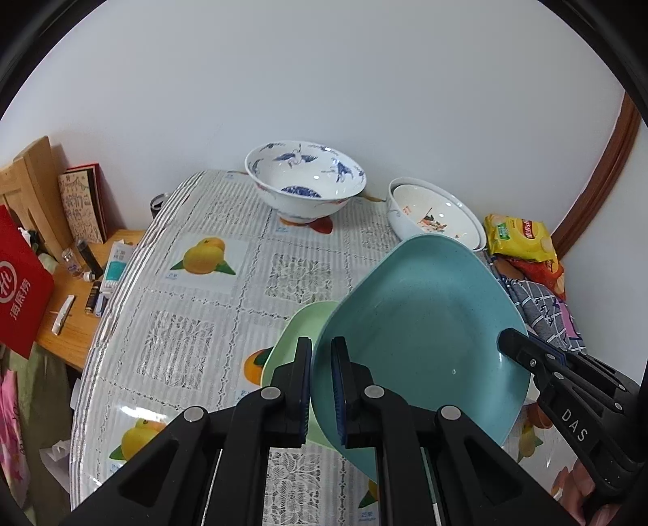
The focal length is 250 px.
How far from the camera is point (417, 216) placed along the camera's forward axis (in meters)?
0.441

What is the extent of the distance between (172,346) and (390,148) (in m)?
0.463

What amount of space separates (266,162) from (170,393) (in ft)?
1.155

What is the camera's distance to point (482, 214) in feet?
1.617

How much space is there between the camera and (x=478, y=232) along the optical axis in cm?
38.5

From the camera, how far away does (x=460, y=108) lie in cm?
32.1

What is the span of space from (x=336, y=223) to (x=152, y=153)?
1.378 ft

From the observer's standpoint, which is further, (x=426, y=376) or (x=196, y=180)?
(x=196, y=180)

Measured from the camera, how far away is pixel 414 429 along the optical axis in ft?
0.193

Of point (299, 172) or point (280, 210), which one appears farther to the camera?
point (299, 172)

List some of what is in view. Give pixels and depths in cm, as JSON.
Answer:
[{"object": "blue crane bowl", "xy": [306, 178], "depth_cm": 40.9}, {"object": "teal plate", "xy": [421, 324], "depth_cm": 14.5}]

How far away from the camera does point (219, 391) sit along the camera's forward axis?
20.9 cm

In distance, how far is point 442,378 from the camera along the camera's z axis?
0.454 feet

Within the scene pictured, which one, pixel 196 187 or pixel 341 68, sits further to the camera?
pixel 196 187

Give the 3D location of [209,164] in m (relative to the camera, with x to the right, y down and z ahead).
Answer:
(-0.219, -0.233, 0.422)

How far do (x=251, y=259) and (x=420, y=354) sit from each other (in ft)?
0.786

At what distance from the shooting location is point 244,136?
0.385 m

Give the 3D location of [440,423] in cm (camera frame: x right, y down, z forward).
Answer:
(3.7, 4.4, 6.1)
